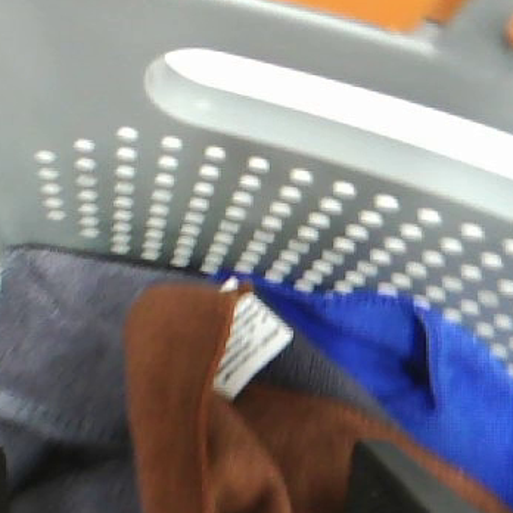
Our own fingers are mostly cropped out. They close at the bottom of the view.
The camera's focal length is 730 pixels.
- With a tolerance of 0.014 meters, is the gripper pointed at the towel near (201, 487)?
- no
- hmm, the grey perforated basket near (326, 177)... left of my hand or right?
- right
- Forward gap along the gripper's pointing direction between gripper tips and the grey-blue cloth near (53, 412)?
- Around 7.9 centimeters forward.
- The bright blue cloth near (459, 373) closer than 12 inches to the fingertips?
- yes
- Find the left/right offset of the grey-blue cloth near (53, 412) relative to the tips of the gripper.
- Close to 3.3 centimeters to the left.
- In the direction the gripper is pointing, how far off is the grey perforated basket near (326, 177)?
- Around 6.0 centimeters to go.
